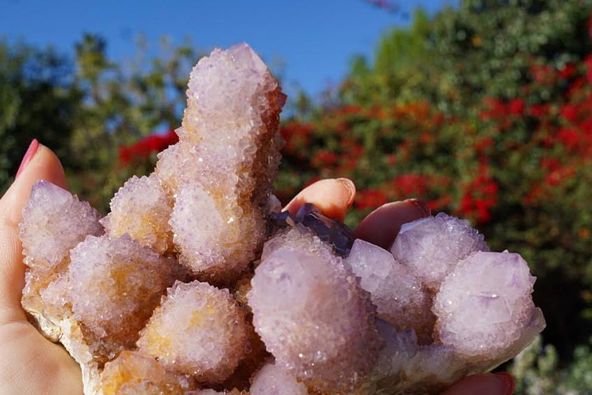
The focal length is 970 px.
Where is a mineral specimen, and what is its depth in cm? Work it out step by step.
Position in the image: (253, 291)
Opposite edges: (24, 261), (542, 324)
Size in the image = sqrt((542 - 24)**2 + (324 - 261)**2) = 522 px
Real size ~ 14.5 cm
Depth = focal length * real size / size in the image = 970 * 14.5 / 522 = 26.9 cm
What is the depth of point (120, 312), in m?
0.27
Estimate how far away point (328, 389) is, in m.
0.26
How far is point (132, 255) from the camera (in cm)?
26.9
